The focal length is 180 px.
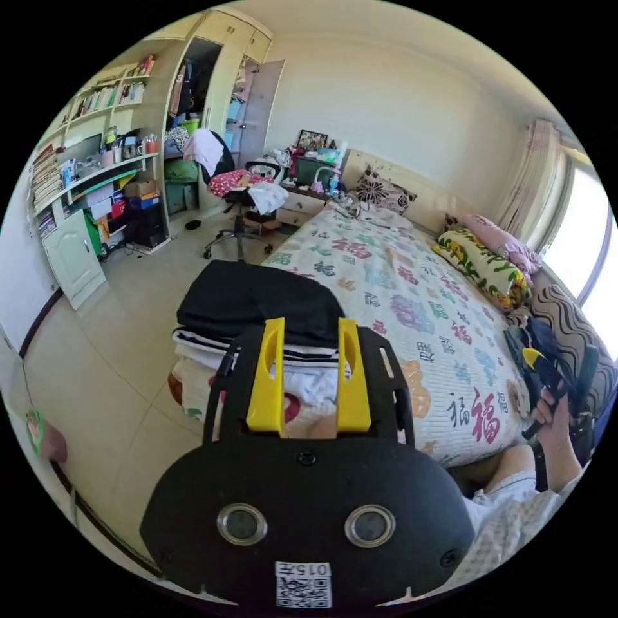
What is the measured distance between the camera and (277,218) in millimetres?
2098

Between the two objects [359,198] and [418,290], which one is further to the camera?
[359,198]

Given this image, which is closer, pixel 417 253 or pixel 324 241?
pixel 324 241

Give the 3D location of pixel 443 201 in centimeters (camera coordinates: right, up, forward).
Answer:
(178.5, 153.4, 174.9)

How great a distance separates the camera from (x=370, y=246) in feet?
3.684

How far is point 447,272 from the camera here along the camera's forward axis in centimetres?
119.0

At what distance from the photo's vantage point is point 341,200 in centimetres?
177.7

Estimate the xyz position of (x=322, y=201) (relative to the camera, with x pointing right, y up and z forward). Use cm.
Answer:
(13.9, 129.8, 183.7)

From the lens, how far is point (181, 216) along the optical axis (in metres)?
1.944

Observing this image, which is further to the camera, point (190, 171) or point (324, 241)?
point (190, 171)

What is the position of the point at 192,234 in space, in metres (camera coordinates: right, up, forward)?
(-1.614, 1.095, 2.005)

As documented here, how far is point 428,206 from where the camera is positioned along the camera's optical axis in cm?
185.8

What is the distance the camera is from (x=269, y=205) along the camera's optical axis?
50.79 inches

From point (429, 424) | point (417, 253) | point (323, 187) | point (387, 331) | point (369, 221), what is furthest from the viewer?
point (323, 187)

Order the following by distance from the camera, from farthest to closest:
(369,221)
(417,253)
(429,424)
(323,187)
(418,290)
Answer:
(323,187), (369,221), (417,253), (418,290), (429,424)

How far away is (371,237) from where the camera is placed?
1252 mm

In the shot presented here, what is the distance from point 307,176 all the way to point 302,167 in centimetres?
14.8

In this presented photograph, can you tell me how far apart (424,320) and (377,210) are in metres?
1.573

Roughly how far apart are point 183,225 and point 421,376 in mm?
3067

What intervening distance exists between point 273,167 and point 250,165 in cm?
23.5

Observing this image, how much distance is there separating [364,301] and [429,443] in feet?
1.791

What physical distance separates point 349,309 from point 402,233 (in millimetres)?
1503

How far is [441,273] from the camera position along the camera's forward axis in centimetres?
112.5
